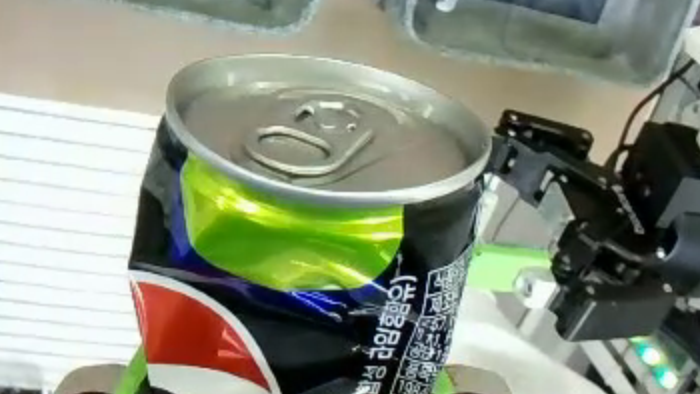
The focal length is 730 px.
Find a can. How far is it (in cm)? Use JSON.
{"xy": [305, 241], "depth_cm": 9.7}
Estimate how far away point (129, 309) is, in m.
0.92
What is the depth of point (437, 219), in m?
0.10
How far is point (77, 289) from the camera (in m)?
0.89
